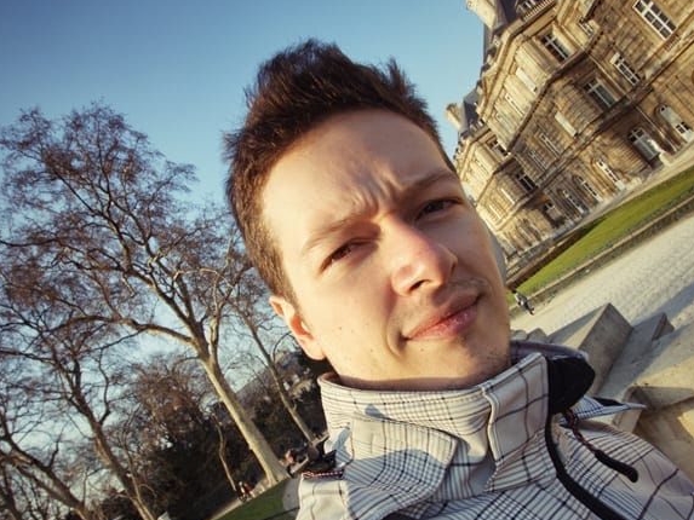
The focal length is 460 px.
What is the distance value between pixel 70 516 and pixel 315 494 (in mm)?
28799

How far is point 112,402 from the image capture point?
15518 mm

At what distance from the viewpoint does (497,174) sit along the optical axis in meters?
45.6

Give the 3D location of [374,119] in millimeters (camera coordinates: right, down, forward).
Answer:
(111, -534, 1810)

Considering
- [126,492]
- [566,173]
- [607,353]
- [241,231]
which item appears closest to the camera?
[241,231]

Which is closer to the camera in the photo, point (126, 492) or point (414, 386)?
point (414, 386)

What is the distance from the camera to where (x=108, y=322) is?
38.3ft

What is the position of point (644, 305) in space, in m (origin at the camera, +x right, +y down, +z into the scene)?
(6.41, 0.99, 9.54)

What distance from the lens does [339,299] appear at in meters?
1.45

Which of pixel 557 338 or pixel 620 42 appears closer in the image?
pixel 557 338

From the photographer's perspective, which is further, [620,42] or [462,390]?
[620,42]

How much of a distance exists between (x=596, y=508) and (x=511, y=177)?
47400 mm

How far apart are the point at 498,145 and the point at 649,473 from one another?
4807 cm

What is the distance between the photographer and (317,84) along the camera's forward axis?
1863 mm

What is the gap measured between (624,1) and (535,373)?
2860 centimetres

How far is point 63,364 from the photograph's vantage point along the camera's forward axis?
1331cm

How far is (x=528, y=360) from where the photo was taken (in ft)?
4.13

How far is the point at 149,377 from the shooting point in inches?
740

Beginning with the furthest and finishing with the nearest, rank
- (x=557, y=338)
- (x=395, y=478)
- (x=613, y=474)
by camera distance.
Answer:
(x=557, y=338) > (x=613, y=474) > (x=395, y=478)

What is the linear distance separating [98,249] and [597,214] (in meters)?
31.7

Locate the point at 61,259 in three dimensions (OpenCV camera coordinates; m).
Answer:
(-6.99, 0.04, 11.52)

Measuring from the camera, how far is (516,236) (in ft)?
158

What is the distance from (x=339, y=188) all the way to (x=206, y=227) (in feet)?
39.9
